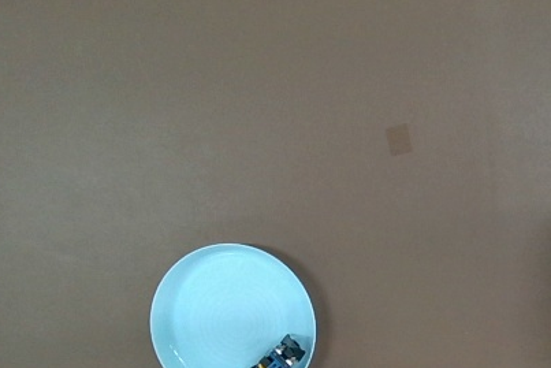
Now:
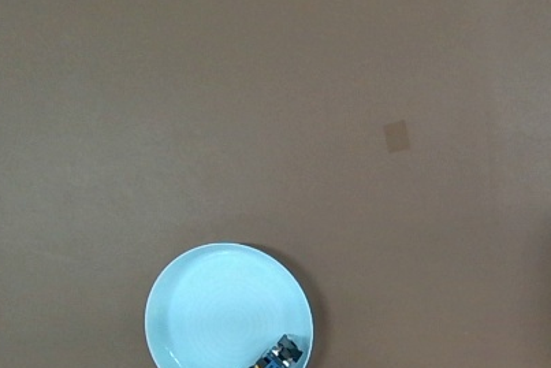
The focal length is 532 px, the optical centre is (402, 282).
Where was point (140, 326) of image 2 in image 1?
[145, 325]
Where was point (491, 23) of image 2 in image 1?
[491, 30]
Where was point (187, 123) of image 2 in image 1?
[194, 126]
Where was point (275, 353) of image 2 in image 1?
[278, 352]
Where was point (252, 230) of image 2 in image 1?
[256, 231]
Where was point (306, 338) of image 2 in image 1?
[309, 338]
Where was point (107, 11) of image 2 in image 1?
[116, 17]
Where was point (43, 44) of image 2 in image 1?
[53, 49]
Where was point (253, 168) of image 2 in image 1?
[258, 171]
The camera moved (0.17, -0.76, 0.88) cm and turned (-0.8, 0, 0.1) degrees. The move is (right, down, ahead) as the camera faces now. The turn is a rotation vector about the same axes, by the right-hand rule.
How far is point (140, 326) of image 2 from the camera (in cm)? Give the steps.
Same point in image 1: (145, 325)
Lens distortion: small
Without the rotation = (145, 325) rotated by (0.8, 0, -0.1) degrees = (145, 318)
Shift in y = 318 - 326 = -8 px, too small to triangulate
Depth: about 59.4 cm
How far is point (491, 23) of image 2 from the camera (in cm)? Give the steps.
Same point in image 1: (491, 30)
Lens distortion: small
Without the rotation = (491, 30) rotated by (0.8, 0, -0.1) degrees = (491, 21)
Shift in y = 21 - 23 = -2 px, too small to triangulate
Depth: about 53.0 cm
